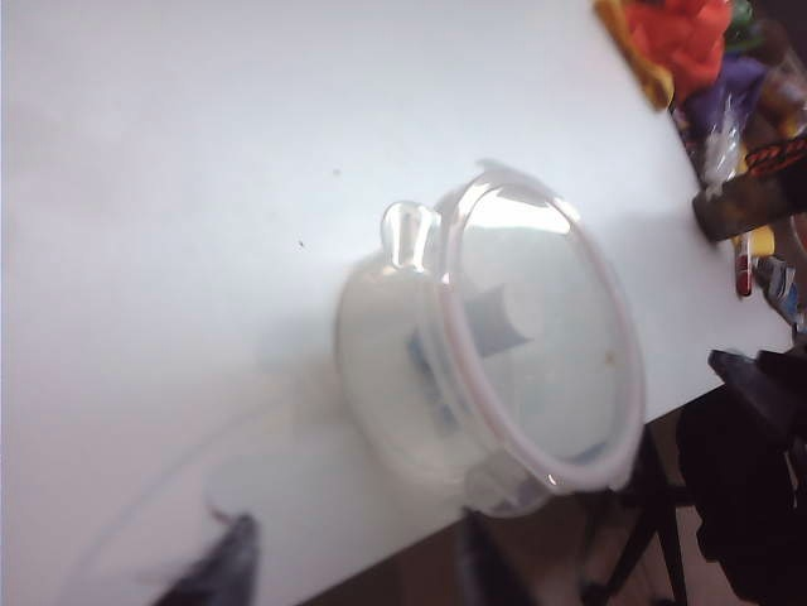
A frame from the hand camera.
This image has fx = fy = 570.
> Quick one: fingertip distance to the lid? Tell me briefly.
Around 20.9 centimeters to the lid.
